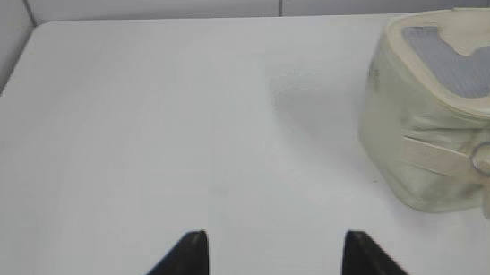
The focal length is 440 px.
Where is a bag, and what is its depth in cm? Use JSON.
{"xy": [457, 118], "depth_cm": 28.8}
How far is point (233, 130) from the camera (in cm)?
45.3
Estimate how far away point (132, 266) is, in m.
0.342
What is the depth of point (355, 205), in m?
0.392
